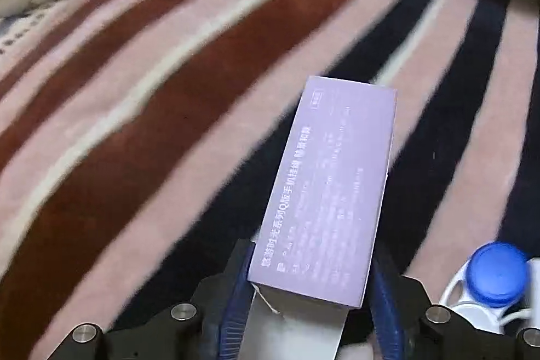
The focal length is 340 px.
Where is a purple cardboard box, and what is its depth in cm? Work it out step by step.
Location: (316, 234)
Edges: (276, 175), (381, 200)
Size in the image = sqrt((381 - 276)**2 + (200 - 175)**2) = 108 px
True size ~ 3.4 cm
Distance from the camera = focal length * true size / size in the image = 340 * 3.4 / 108 = 10.7 cm
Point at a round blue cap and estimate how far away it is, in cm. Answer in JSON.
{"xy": [496, 276], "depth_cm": 12.5}
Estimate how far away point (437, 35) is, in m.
0.243
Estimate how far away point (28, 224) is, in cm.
17.3
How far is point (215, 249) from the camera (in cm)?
15.9
